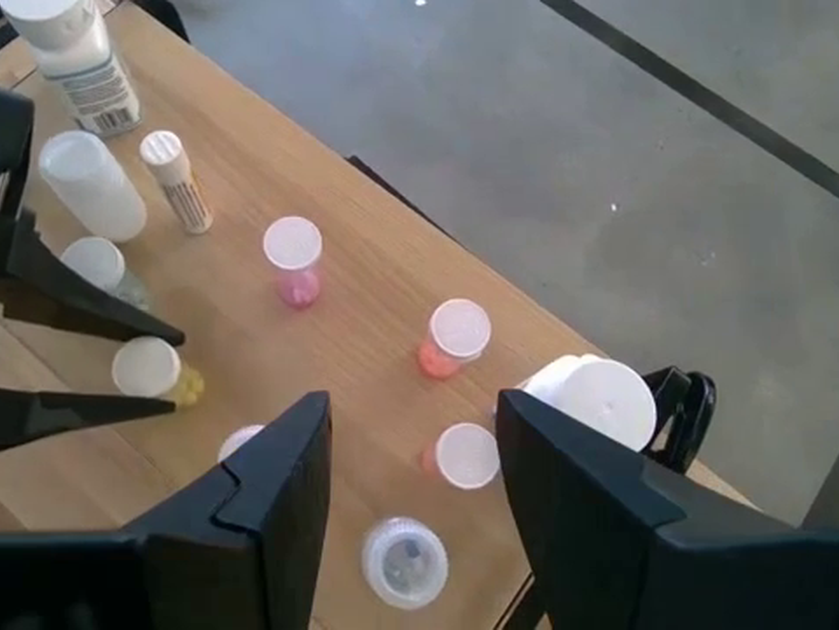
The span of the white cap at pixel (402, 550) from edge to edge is 3.5 centimetres.
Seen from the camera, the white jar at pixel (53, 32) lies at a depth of 26.6 centimetres.
